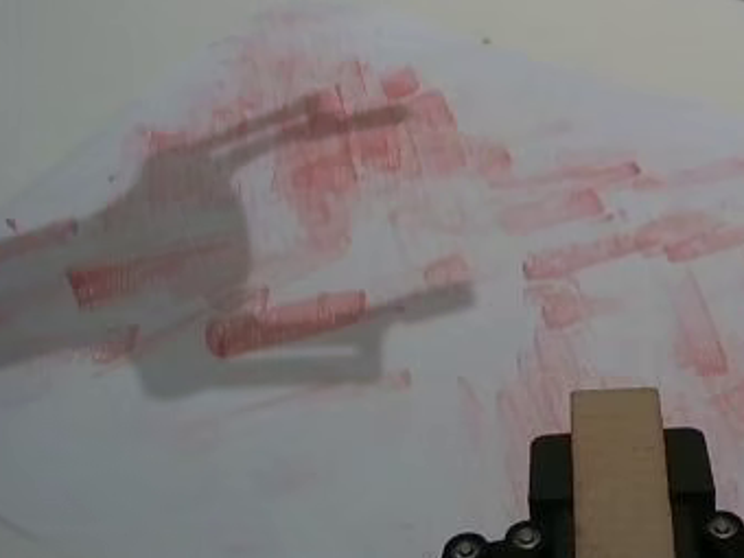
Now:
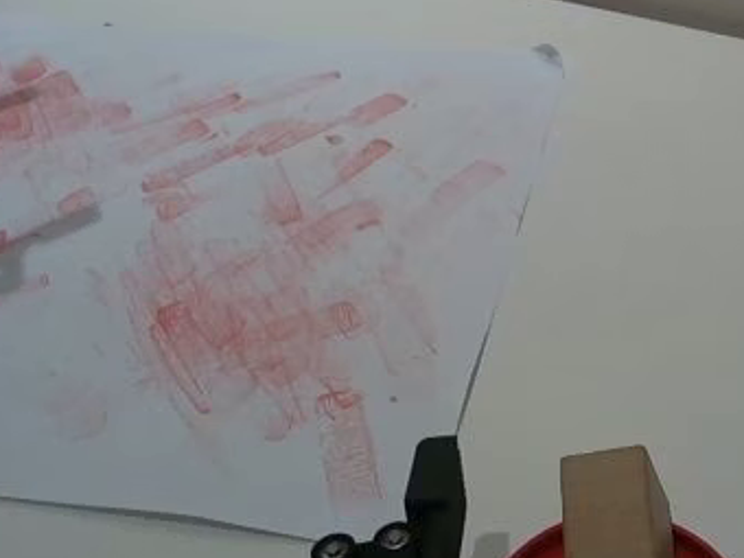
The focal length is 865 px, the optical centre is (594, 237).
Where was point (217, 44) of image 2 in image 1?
[612, 93]
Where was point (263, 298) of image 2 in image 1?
hidden
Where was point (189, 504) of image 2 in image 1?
out of view
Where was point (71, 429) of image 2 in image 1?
out of view
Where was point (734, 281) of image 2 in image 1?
out of view
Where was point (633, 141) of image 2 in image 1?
out of view
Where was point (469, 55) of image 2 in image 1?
out of view
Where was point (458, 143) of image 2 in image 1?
out of view
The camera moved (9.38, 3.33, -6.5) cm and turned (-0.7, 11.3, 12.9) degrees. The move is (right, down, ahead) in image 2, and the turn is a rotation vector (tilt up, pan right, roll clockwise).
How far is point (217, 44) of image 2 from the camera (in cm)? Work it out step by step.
Match in image 1: (612, 93)
Lens distortion: small
Without the rotation = (612, 93) rotated by (0.7, -11.3, -12.9) degrees = (406, 98)
Shift in x = 406 − 217 = 189 px
Pixels from centre = 406 − 594 = -188 px
Depth = (focal length × move right − pixels from centre × move ahead) / shift = (865 × 9.38 − (-188) × (-6.5)) / 189 = (8113.7 − 1222) / 189 = 6891.7 / 189 = 36.5 cm
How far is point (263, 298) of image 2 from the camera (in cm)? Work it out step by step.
Match in image 1: hidden, so can't triangulate
Depth ≈ 26.3 cm
